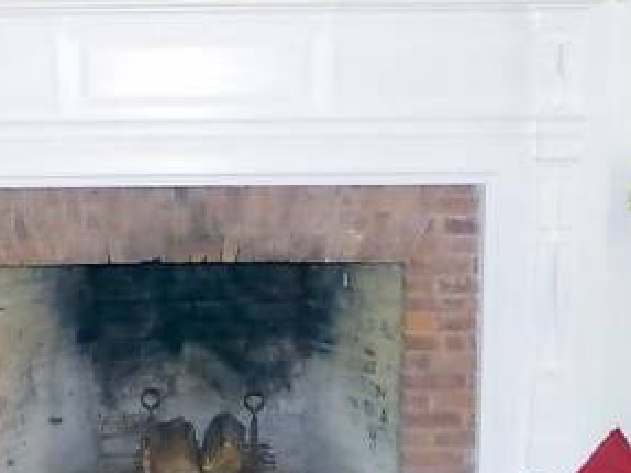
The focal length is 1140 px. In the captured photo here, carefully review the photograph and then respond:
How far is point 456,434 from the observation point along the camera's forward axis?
3.60 meters

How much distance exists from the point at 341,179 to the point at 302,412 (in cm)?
94

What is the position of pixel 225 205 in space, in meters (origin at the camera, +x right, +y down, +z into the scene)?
(-0.27, -0.09, 3.42)

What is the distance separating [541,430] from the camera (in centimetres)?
354

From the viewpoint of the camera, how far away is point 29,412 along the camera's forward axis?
143 inches

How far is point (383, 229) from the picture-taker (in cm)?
350

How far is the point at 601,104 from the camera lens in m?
3.53

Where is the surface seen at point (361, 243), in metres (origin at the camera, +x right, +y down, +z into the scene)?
(0.14, 0.02, 3.51)

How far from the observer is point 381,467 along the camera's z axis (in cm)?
374

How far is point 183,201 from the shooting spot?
3.41 m

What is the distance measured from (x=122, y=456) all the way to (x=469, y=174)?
4.96ft

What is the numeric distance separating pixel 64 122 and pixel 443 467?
158 centimetres

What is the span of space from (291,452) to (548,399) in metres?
0.93

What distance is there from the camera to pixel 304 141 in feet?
11.0

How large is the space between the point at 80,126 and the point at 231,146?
45cm

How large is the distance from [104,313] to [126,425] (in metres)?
0.40

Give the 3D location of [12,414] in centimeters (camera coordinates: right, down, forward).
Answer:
(-97, 57, 355)

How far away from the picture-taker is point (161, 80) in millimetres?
3267
